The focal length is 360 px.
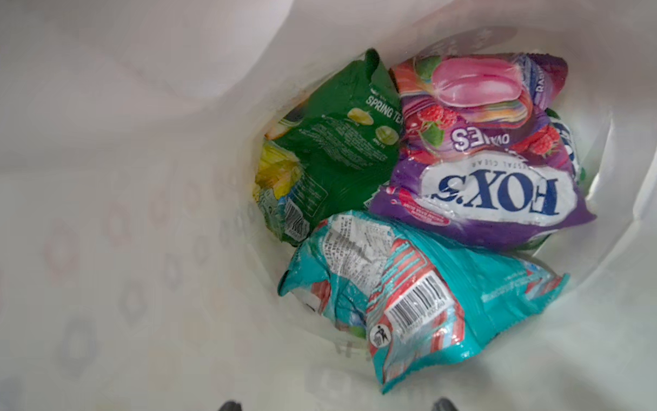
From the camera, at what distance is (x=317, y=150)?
0.802ft

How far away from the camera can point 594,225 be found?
21.1 cm

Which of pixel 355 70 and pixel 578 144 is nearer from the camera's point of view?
pixel 355 70

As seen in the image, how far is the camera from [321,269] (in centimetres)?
23.1

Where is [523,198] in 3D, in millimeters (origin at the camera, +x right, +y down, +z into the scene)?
(108, -4, 199)

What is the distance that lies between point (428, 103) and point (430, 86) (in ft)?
0.034

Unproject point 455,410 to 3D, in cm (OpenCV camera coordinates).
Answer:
(3.1, 4.7, 8.7)

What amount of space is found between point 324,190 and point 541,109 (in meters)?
0.142

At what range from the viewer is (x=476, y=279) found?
7.49 inches

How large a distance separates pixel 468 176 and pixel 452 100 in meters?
0.044

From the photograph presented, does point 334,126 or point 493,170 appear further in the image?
point 334,126

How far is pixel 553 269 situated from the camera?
215 mm

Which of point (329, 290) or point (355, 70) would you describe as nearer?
point (355, 70)

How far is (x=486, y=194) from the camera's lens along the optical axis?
0.199 m

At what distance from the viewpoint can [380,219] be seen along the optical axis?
0.729 feet

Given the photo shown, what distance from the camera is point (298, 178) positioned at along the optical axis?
9.90 inches

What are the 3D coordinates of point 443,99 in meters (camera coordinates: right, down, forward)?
(0.068, -0.058, 0.213)

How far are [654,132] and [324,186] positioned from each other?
0.190 meters

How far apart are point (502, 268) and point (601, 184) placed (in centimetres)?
8.4

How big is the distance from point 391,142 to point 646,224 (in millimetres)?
142

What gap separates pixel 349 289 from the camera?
8.64 inches
